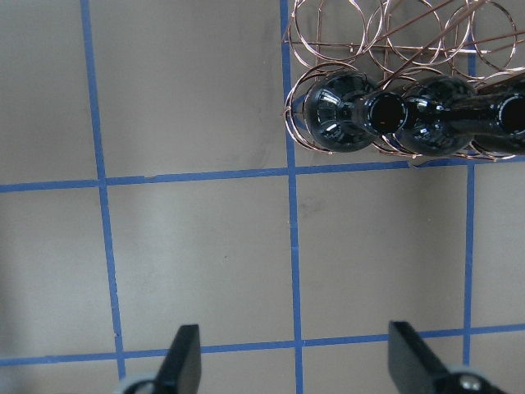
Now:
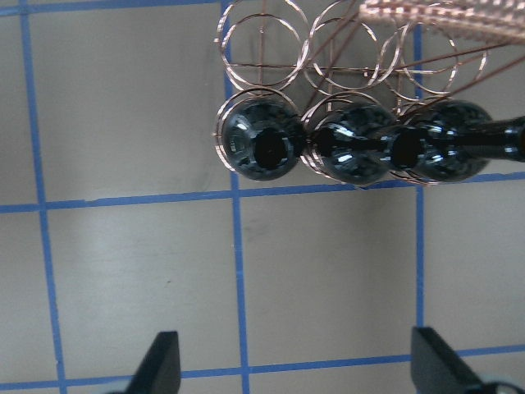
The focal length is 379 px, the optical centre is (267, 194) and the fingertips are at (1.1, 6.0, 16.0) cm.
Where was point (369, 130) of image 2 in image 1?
[454, 101]
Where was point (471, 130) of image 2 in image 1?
out of view
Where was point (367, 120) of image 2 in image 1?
[451, 91]
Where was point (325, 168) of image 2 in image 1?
[403, 140]
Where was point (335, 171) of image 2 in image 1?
[414, 143]
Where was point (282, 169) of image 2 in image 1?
[365, 141]
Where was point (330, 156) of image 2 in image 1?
[412, 128]
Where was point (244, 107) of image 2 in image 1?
[327, 81]
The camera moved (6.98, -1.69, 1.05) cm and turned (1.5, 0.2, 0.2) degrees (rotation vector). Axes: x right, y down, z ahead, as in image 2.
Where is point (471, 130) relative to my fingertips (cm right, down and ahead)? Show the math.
Match in image 1: out of view, so can't triangulate
Depth by eye ~ 28.9 cm
Right of the camera = (x - centre x) * depth / focal length = (471 - 267) * 28.9 / 379 = 15.6 cm
Down from the camera = (y - centre y) * depth / focal length = (130 - 194) * 28.9 / 379 = -4.9 cm
From the fingertips = (right, down, depth) - fingertips = (15.6, -4.9, 28.9) - (1.1, 6.0, 16.0) = (14.5, -10.9, 12.9) cm
Would the fingertips close on that exact spot? no
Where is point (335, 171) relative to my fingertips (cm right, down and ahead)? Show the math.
Match in image 1: (414, 143)
Lens distortion: small
Corrected for the turn = (414, 143) rotated by (-1.5, -0.2, -0.2) degrees = (412, 153)
Disparity in x = 412 - 335 = 77 px
Pixels from centre = 412 - 267 = 145 px
Depth = (focal length * move right - pixels from centre * move ahead) / disparity = (379 * 6.98 - 145 * 1.05) / 77 = (2645.42 - 152.25) / 77 = 2493.17 / 77 = 32.4 cm
Right of the camera = (x - centre x) * depth / focal length = (335 - 267) * 32.4 / 379 = 5.8 cm
Down from the camera = (y - centre y) * depth / focal length = (171 - 194) * 32.4 / 379 = -2.0 cm
From the fingertips = (right, down, depth) - fingertips = (5.8, -2.0, 32.4) - (1.1, 6.0, 16.0) = (4.7, -8.0, 16.4) cm
Would the fingertips close on that exact spot? no
